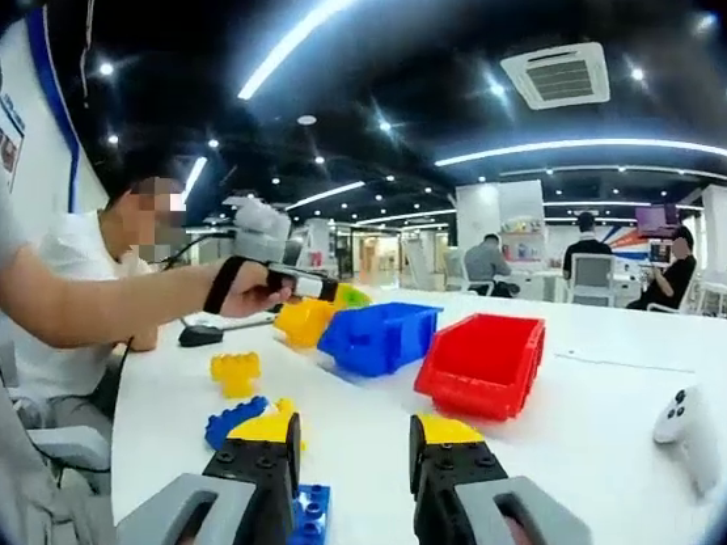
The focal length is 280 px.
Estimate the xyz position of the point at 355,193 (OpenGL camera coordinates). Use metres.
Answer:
(-0.149, 1.578, -5.348)

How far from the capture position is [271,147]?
12.102ft

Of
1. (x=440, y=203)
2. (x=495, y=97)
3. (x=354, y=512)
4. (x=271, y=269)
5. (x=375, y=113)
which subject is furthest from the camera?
(x=440, y=203)

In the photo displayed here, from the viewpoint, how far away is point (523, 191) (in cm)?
359.2

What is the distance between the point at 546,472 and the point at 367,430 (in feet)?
0.563

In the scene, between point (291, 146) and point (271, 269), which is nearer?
point (271, 269)

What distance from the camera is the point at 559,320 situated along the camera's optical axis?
59.2 cm

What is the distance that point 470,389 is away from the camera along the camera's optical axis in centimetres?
23.3

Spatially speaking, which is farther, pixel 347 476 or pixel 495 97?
pixel 495 97

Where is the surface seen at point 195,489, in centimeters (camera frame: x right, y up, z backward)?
(-4.0, -5.2, -4.2)

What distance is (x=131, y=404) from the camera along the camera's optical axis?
218mm

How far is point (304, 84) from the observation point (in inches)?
93.86

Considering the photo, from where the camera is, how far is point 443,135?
3.439 meters

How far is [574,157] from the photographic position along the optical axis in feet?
10.824

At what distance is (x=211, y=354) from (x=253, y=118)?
3403 millimetres

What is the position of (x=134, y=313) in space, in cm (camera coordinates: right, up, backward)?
(-28.9, -4.8, -25.7)

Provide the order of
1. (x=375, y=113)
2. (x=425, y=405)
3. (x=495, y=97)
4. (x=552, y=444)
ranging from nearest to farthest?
(x=552, y=444) → (x=425, y=405) → (x=495, y=97) → (x=375, y=113)

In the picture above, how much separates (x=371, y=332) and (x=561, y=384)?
1.054 ft

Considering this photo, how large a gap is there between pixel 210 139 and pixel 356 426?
4.114m

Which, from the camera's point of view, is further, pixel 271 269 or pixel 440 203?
pixel 440 203

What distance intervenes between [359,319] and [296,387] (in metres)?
0.168

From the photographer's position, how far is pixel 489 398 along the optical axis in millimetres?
217

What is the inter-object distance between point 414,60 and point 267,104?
1710 mm
